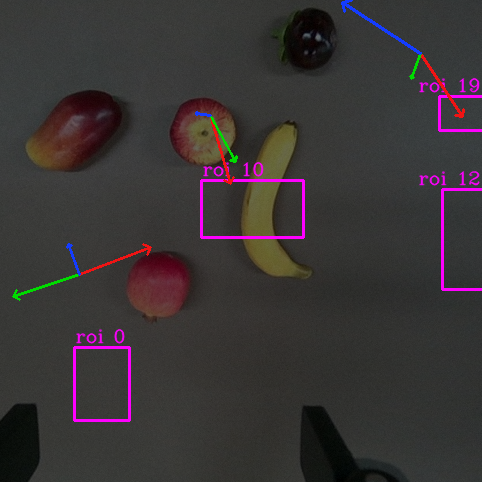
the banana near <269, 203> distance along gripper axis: 372 mm.
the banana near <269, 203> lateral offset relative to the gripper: 94 mm right.
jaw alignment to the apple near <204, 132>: 17 mm right and 172 mm up.
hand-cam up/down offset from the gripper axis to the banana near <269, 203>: 96 mm up.
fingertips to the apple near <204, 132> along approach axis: 336 mm.
